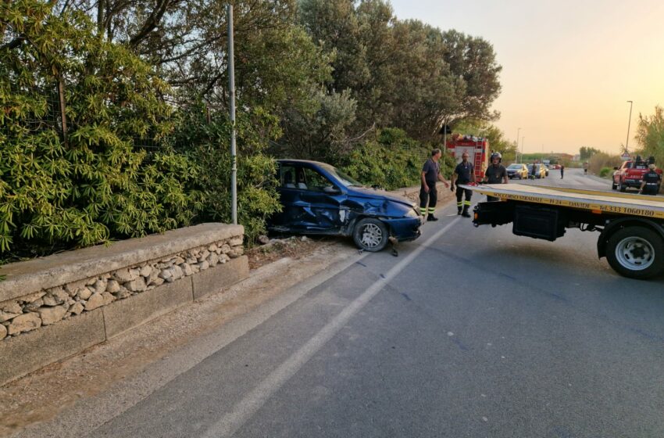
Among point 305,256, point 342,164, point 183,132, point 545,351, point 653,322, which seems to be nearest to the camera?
point 545,351

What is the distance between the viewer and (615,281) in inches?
240

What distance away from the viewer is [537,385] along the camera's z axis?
10.7ft

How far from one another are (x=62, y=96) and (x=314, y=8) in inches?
558

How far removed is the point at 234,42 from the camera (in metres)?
8.30

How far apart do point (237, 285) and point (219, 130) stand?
2325mm

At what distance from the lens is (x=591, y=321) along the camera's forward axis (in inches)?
179

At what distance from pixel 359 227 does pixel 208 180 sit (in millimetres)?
3069

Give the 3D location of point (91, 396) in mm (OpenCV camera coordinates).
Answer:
(-1807, 1327, 3070)

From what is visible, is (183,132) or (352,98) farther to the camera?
(352,98)

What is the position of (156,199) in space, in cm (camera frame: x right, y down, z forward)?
(-215, -24, 501)

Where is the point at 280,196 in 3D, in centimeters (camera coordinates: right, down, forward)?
(-101, -44, 811)

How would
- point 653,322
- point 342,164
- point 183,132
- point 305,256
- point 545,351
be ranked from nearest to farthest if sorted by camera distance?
point 545,351 < point 653,322 < point 183,132 < point 305,256 < point 342,164

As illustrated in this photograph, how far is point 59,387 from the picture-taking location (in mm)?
3150

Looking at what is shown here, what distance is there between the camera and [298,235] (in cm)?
866

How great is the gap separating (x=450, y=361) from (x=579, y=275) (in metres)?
3.97

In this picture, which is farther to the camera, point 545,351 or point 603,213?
point 603,213

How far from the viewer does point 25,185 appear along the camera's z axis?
3588 millimetres

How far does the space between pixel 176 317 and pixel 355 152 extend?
11.3 meters

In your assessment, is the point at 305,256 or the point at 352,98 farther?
the point at 352,98

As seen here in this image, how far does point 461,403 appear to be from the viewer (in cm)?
300

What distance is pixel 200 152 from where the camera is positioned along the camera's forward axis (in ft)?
19.5

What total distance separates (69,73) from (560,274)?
7.13 m
